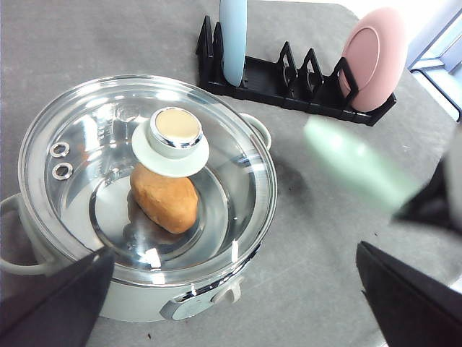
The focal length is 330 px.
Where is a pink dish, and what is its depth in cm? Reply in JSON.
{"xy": [376, 47], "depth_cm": 60.7}
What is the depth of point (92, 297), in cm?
8.9
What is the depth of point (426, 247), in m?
0.591
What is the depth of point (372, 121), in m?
0.732
